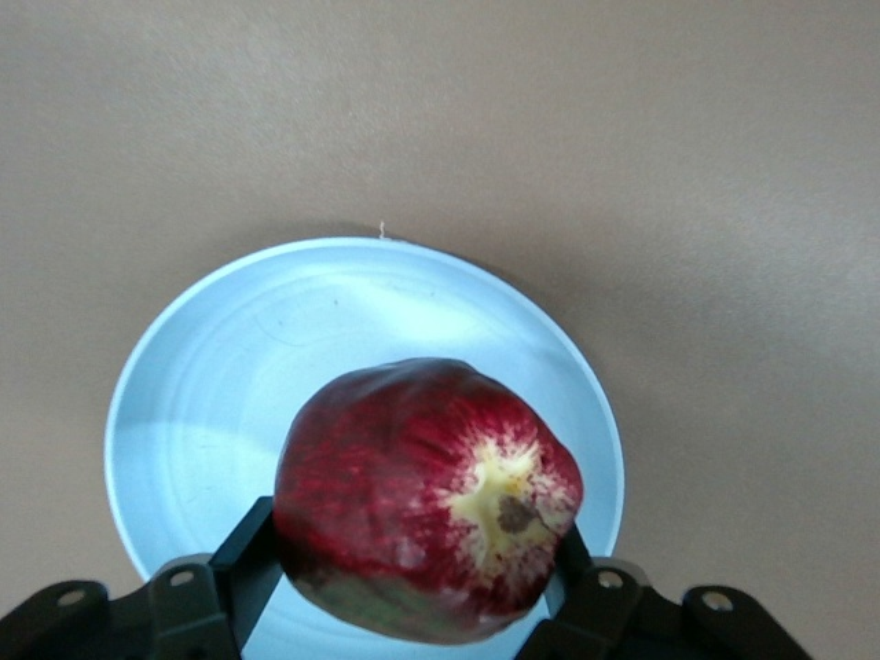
The breadth of the dark red apple @ 429,495 is about 0.073 metres.
Between the dark red apple @ 429,495 and the blue plate @ 217,377, the one closer to the camera is the dark red apple.
